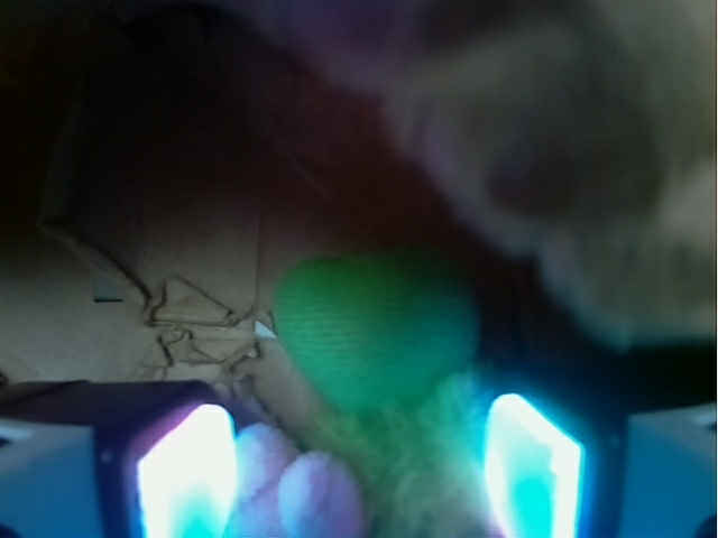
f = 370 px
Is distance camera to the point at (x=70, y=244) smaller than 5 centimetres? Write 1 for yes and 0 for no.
0
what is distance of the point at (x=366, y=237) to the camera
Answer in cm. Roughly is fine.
11 centimetres
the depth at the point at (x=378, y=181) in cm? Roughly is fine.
11 centimetres
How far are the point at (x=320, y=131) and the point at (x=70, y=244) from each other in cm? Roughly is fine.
7 centimetres
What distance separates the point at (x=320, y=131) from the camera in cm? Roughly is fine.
11 centimetres
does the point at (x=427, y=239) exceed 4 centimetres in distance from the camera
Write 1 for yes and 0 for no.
1
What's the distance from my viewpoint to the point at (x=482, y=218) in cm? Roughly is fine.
10 centimetres
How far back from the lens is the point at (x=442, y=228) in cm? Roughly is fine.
10 centimetres
